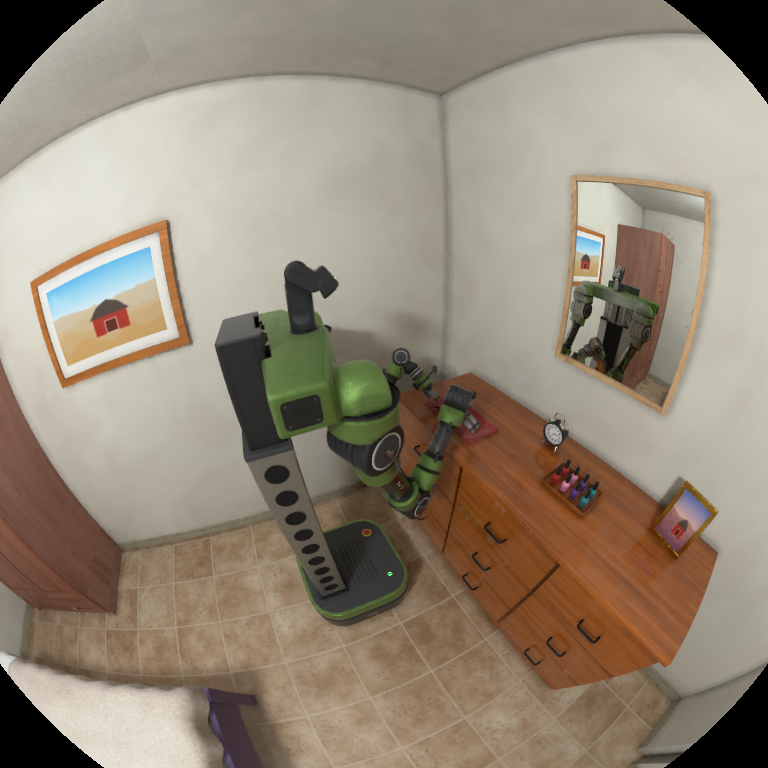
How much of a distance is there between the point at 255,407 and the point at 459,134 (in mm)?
1515

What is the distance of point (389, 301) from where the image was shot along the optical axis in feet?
4.64

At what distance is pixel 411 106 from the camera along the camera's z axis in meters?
0.95

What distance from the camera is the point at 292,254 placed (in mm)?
1109

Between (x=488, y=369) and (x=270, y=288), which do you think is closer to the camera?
(x=270, y=288)

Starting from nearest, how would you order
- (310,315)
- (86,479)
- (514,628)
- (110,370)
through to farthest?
(310,315) → (514,628) → (110,370) → (86,479)

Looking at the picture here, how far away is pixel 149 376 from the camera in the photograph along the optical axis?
3.324 feet

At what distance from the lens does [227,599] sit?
1.12 meters

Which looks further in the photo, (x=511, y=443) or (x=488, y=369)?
(x=488, y=369)

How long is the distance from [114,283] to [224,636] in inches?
70.06

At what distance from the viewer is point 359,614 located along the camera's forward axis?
39.64 inches

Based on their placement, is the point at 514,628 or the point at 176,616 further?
the point at 176,616

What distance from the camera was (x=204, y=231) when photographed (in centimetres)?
89.2

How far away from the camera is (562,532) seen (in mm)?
649

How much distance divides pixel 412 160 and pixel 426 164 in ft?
0.27

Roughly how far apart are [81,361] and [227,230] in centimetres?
93.2

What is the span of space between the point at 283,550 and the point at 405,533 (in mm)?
757

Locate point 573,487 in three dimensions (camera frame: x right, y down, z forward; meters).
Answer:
(0.644, 0.352, 0.782)

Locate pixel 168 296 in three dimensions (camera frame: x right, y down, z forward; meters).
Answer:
(-0.899, -0.365, 0.921)

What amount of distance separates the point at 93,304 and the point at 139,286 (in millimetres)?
260

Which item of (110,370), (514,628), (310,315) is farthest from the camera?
(110,370)

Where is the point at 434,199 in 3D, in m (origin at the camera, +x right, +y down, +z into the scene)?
(0.262, -0.956, 1.257)

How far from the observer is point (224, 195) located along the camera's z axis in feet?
2.82
